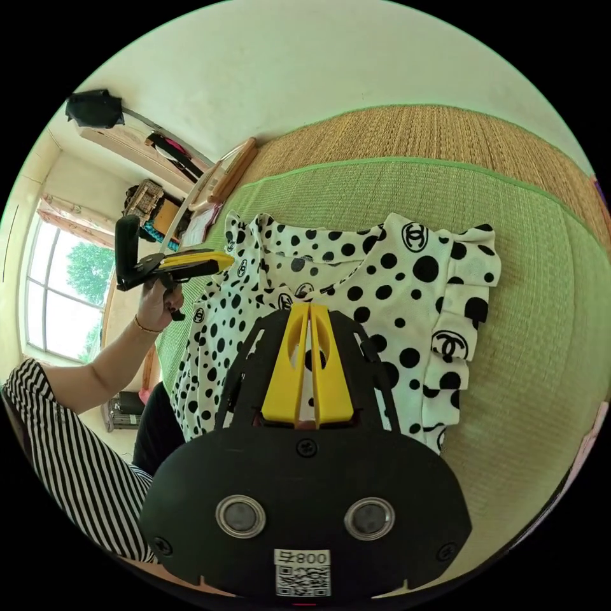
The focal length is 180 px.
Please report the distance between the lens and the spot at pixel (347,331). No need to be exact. 4 inches
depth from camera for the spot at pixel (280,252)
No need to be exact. 11 inches
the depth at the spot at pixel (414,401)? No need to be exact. 5 inches
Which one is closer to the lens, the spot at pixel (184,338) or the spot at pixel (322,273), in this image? The spot at pixel (322,273)
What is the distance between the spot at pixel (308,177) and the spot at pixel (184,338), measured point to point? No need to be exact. 19 inches
